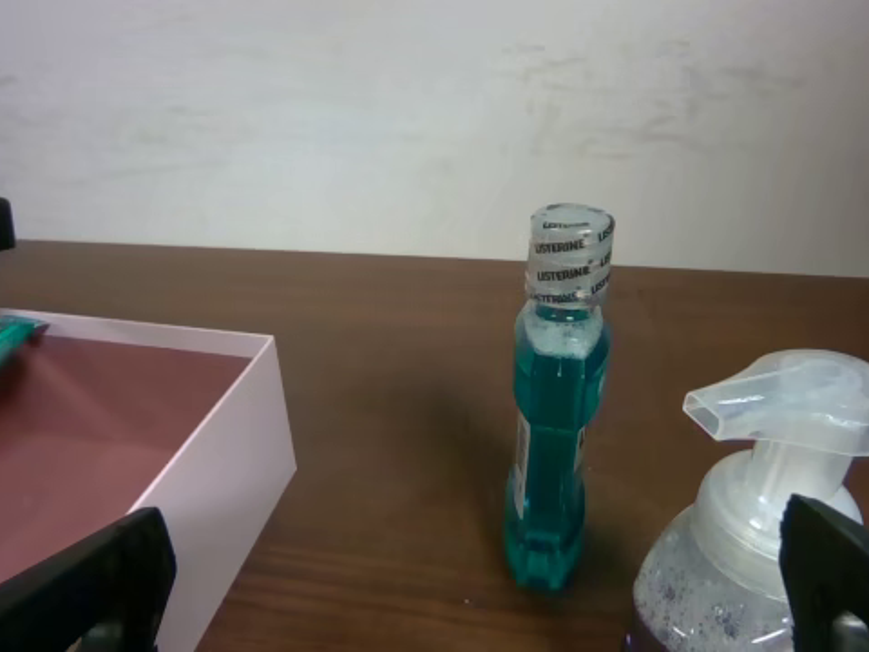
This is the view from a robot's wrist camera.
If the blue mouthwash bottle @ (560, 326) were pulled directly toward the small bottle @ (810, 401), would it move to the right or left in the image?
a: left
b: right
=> b
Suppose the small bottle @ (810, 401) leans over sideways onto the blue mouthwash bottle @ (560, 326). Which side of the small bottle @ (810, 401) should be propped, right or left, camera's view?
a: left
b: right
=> a
